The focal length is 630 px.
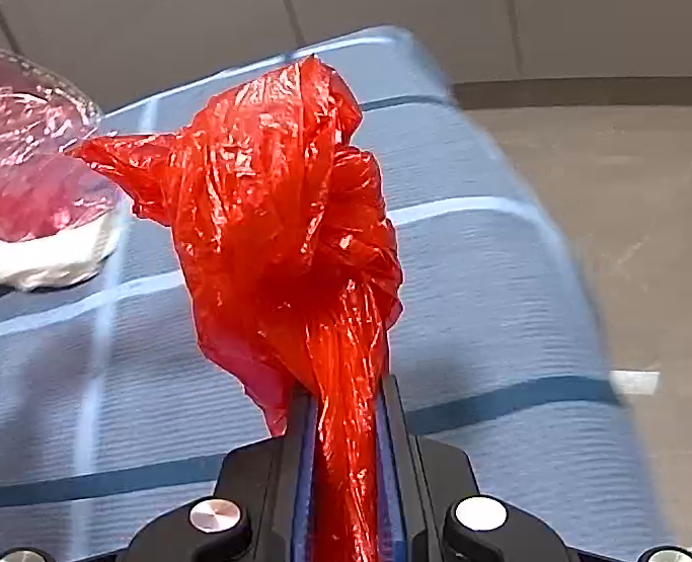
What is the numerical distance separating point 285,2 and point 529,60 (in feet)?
1.616

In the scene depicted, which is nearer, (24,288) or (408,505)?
(408,505)

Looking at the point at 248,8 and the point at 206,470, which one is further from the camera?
the point at 248,8

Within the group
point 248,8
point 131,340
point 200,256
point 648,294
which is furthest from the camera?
point 248,8

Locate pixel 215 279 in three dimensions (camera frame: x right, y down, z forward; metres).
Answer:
(-0.025, 0.000, 0.116)

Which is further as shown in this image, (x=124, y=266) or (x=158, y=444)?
(x=124, y=266)

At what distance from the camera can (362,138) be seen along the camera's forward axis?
0.334 metres

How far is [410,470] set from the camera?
0.288ft

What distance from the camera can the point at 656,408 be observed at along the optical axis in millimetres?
694

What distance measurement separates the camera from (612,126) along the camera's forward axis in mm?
1093

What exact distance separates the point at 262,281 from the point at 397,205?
17.5cm

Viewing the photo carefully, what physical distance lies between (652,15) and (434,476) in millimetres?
1125

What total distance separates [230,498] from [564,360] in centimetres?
15.1

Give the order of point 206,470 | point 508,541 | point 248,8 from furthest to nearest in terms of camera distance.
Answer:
point 248,8 → point 206,470 → point 508,541

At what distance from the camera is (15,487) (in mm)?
223

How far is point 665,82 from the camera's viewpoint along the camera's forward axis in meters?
1.035

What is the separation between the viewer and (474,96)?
120.6cm

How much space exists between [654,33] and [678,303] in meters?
0.517

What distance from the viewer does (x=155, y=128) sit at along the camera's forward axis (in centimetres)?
40.9

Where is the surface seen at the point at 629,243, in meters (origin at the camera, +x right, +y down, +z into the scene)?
(0.435, -0.053, 0.890)

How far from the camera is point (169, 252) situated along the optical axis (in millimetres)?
304

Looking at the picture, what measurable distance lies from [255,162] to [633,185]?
99.8 cm

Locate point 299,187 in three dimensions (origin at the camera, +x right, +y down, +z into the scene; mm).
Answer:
(-9, -17, 115)
